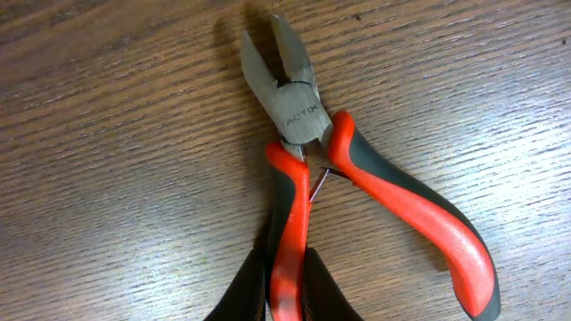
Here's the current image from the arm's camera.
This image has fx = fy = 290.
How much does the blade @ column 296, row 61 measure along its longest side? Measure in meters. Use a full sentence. Physically, the blade @ column 296, row 61 is about 0.015 meters in length.
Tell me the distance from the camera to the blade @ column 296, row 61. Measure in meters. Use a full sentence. Measured from the camera, the blade @ column 296, row 61 is 0.071 meters away.
